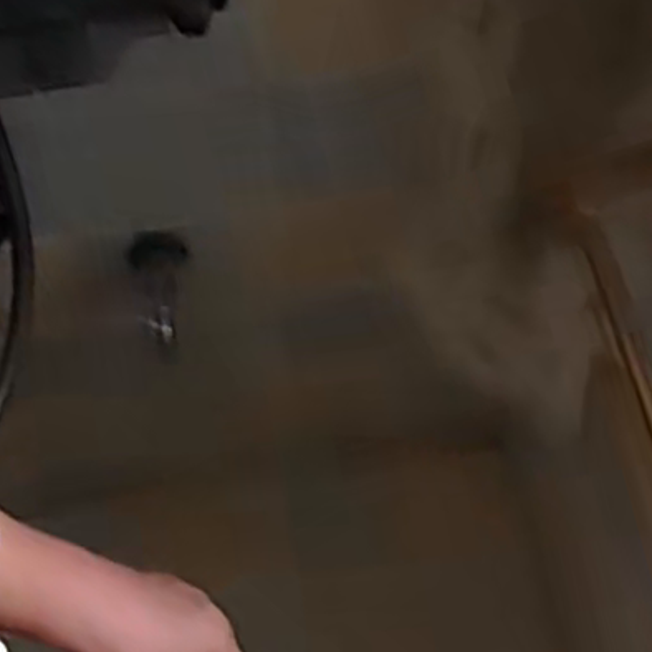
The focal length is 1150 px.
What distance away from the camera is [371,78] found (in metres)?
0.816

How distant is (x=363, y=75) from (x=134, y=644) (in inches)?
17.50

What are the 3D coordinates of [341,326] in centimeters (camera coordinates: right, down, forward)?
(1.3, 0.0, 103.4)

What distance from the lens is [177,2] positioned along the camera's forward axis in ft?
2.015

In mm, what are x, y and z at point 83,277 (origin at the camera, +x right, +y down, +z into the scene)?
(-203, -41, 955)

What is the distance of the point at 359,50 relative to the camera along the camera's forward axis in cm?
80.0

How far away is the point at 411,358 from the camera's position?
41.17 inches

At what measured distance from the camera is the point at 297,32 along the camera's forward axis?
31.32 inches

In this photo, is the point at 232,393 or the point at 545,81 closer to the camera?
the point at 545,81

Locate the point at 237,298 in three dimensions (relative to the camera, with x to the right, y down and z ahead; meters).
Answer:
(-0.079, -0.024, 1.022)

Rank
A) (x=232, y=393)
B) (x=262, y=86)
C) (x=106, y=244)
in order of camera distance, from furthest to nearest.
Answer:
(x=232, y=393), (x=106, y=244), (x=262, y=86)

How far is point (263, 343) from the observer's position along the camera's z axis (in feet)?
3.492

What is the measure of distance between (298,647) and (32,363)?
0.445 metres

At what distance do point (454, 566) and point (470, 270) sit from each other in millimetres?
411

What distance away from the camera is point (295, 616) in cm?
124.7

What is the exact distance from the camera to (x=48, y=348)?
0.992 metres

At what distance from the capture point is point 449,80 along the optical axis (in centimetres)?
80.2

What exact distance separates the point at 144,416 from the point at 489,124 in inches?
19.62

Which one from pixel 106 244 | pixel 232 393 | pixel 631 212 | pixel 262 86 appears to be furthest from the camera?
pixel 232 393

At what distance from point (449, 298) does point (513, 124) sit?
18.7cm

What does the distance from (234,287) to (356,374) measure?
0.154 m

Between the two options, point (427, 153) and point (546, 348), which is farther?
point (546, 348)

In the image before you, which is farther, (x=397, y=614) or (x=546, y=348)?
(x=397, y=614)
